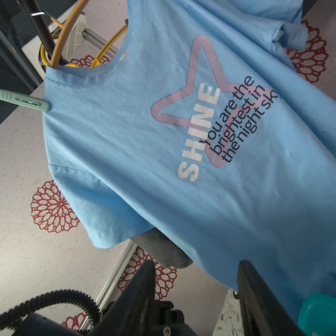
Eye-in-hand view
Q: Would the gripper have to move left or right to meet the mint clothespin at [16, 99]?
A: Left
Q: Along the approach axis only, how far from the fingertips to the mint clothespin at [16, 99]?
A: Approximately 19.9 centimeters
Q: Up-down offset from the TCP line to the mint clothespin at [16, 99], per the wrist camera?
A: Up: 4.8 centimeters
